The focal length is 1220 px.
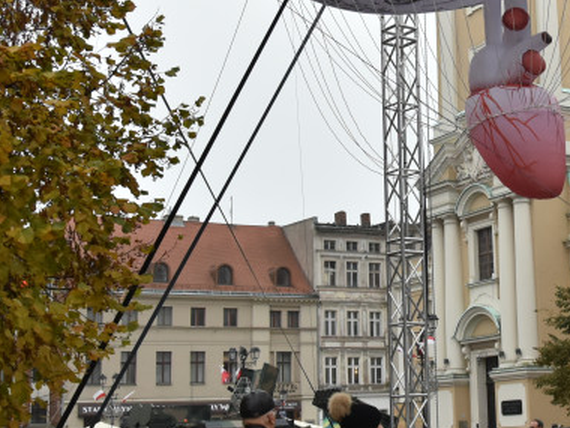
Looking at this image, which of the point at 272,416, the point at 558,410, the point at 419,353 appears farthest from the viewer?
the point at 558,410

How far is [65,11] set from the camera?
26.7ft

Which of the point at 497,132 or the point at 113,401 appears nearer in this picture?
the point at 497,132

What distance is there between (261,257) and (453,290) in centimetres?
2862

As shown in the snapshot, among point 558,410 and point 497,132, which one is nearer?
point 497,132

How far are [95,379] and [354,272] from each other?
66.3ft

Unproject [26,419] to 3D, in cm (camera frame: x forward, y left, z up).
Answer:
(820, 162, -130)

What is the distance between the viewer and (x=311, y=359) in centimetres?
7492

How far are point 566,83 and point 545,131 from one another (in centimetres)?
3045

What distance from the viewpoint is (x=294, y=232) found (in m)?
79.5

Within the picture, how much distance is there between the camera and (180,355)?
71.9m

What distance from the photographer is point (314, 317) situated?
2992 inches

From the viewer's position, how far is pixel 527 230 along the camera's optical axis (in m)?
45.2

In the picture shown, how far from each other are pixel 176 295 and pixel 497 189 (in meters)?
28.9

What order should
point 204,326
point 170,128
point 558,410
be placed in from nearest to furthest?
1. point 170,128
2. point 558,410
3. point 204,326

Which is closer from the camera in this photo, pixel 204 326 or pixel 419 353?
pixel 419 353

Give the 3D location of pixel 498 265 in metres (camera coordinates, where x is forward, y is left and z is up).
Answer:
(46.39, -8.16, -1.98)

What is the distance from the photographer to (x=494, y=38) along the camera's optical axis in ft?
33.4

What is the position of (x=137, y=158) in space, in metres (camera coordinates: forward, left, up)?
(8.32, 0.96, 0.37)

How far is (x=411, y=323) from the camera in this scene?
17.4 metres

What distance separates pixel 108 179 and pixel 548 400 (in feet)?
127

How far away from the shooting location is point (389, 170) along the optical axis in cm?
1732

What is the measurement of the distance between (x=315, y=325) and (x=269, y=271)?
4.39m
